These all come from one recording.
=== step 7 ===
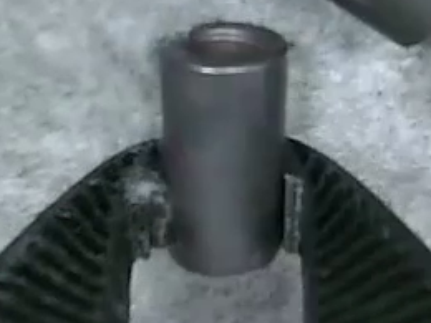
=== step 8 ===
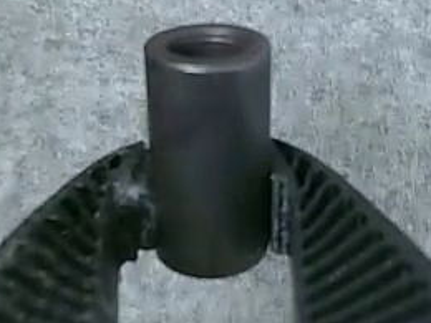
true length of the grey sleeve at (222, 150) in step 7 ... 4.1 cm.
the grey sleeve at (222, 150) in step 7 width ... 1.9 cm.
